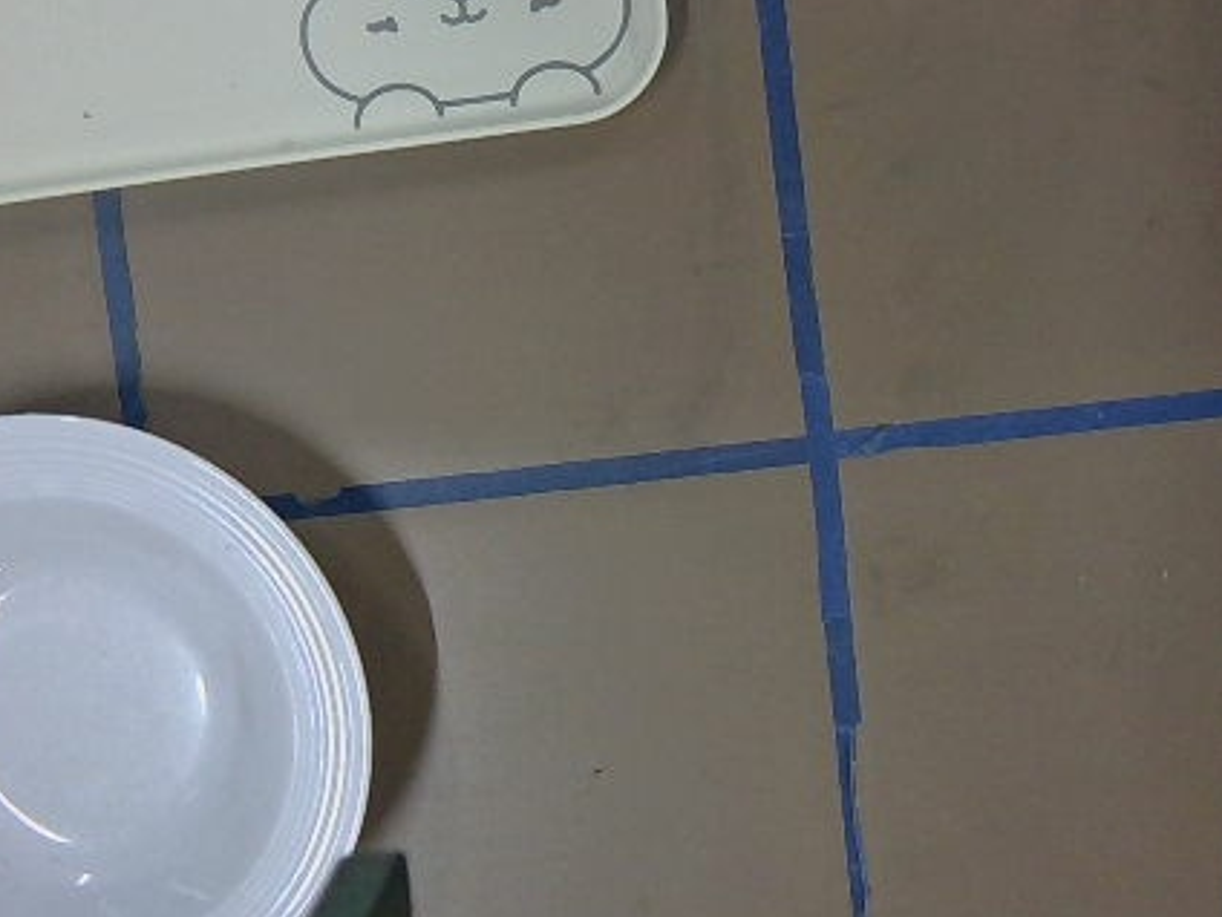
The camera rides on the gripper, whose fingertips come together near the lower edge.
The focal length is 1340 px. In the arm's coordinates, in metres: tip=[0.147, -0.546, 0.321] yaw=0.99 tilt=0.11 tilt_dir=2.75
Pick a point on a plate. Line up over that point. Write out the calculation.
Plate: pixel (76, 687)
Going straight down, the gripper lands at: (767, 547)
Gap right in the image ≈ -0.254 m
Gap up in the image ≈ -0.047 m
Image right, in the arm's axes = (cos(yaw), sin(yaw)) = (cos(0.99), sin(0.99)) = (0.549, 0.836)
Image up, in the arm's axes = (-sin(yaw), cos(yaw)) = (-0.836, 0.549)
Move = gap right × image right + gap up × image up = -0.254 × (0.549, 0.836) + (-0.047) × (-0.836, 0.549) = (-0.100, -0.238) m
Goal = tip + move = (0.147, -0.546) + (-0.100, -0.238) = (0.047, -0.784) m
Length of the move = √((-0.100)² + (-0.238)²) = 0.258 m
Lined up before moving (within 0.02 m)? 0.258 ≥ 0.02, so no
